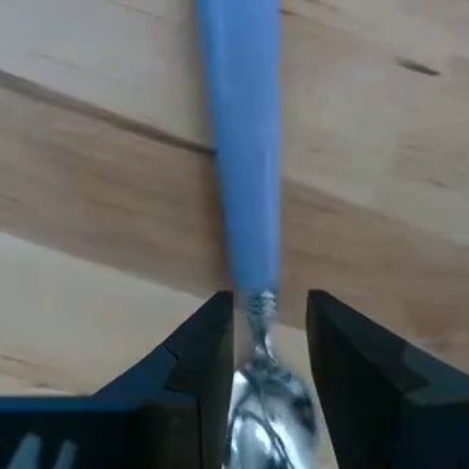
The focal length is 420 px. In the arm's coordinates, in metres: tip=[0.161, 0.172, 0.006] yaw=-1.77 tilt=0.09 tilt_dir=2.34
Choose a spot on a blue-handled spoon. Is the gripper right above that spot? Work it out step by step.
Blue-handled spoon: at (246, 155)
Where the gripper would land: (271, 263)
Error right in the image ~ -0.009 m
Error up in the image ~ 0.033 m
Image right, in the arm's axes = (cos(yaw), sin(yaw)) = (cos(-1.77), sin(-1.77)) = (-0.198, -0.980)
Image up, in the arm's axes = (-sin(yaw), cos(yaw)) = (0.980, -0.198)
Move = error right * image right + error up * image up = -0.009 * (-0.198, -0.980) + 0.033 * (0.980, -0.198) = (0.034, 0.002) m
Target = tip + move = (0.161, 0.172) + (0.034, 0.002) = (0.195, 0.174) m
Length of the move = sqrt(0.034**2 + 0.002**2) = 0.034 m
Lined up (within 0.02 m)? 0.034 >= 0.02, so no
